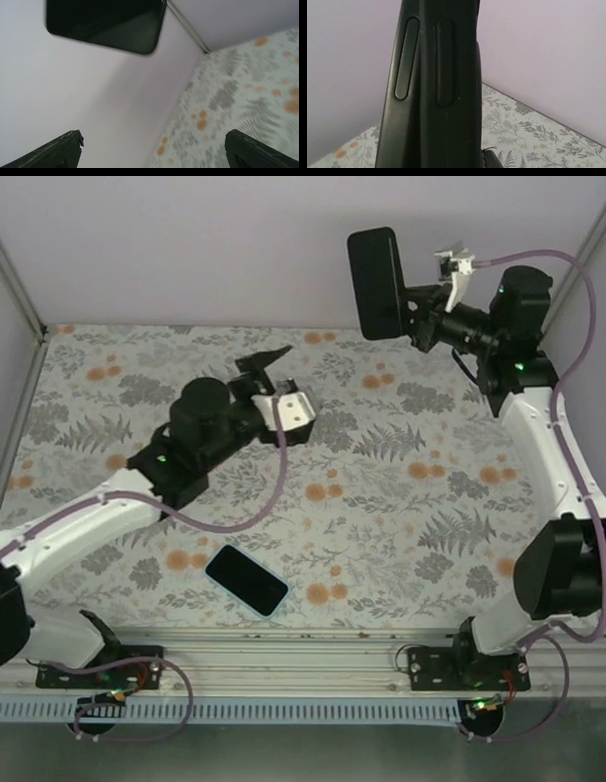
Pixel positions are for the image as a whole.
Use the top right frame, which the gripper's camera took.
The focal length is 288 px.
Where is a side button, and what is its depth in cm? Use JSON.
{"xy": [404, 70], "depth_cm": 6.4}
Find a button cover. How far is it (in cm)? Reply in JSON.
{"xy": [446, 63], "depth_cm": 5.6}
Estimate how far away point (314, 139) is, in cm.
80.4
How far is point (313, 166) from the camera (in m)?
0.748
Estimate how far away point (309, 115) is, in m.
0.778
